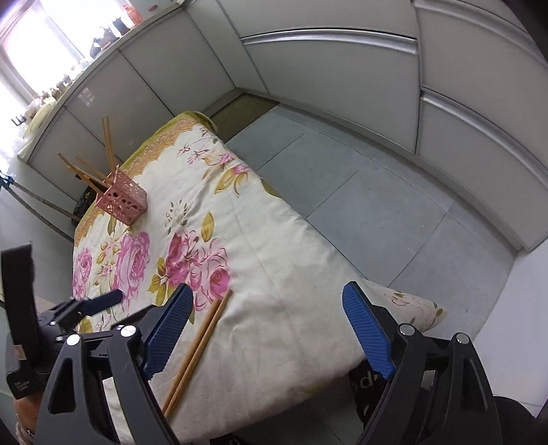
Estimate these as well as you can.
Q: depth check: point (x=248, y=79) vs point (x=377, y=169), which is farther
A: Point (x=248, y=79) is deeper.
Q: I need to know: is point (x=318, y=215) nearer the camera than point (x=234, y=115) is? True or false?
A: True.
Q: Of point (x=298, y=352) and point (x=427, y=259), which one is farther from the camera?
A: The more distant is point (x=427, y=259).
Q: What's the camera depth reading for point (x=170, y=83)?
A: I'd say 36.0 inches.
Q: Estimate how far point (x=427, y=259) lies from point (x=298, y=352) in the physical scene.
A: It comes to 17.5 inches.
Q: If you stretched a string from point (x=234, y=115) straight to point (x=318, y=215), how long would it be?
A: ~33.2 inches
